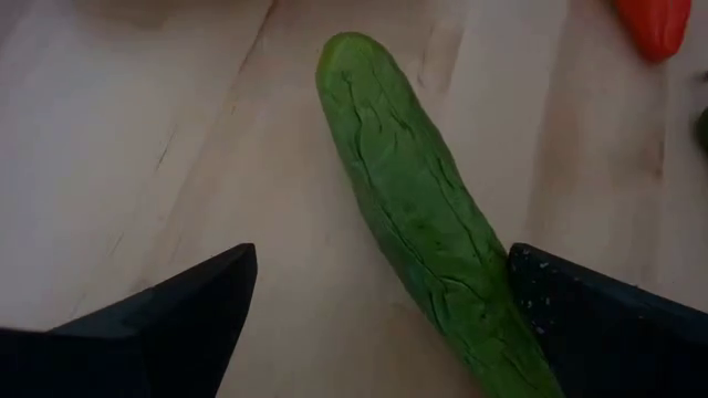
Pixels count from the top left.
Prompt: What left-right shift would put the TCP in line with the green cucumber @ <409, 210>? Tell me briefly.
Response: Close to 5 millimetres to the right.

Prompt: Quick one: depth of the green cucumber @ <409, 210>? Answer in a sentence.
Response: The depth is 100 millimetres.

